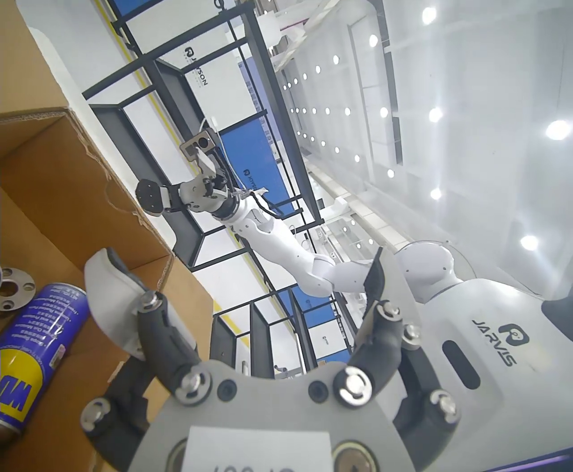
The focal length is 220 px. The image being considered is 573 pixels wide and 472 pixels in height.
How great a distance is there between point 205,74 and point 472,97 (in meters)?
3.967

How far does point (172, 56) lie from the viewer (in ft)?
7.153

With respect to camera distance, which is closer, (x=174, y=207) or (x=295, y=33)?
(x=174, y=207)

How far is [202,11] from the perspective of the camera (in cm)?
201.7

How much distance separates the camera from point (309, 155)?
656.7cm

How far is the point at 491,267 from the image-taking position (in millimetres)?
4111

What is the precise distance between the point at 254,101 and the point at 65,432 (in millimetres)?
3010

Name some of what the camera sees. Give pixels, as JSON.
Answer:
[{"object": "metal flange", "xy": [15, 291]}, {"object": "can", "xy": [32, 352]}]

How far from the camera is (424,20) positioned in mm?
2993

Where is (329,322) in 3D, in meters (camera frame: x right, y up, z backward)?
(1.178, -1.752, -4.515)

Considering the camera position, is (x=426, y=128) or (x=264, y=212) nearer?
(x=264, y=212)

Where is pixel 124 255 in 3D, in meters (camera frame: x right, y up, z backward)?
(-0.234, -0.024, -0.330)

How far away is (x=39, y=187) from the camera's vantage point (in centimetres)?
26.3

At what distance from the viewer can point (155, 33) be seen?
2.060 meters

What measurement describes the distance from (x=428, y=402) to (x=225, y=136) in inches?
119.17

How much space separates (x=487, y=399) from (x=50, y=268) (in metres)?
0.613

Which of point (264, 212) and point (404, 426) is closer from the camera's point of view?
point (404, 426)

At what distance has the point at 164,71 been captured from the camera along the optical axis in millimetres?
728
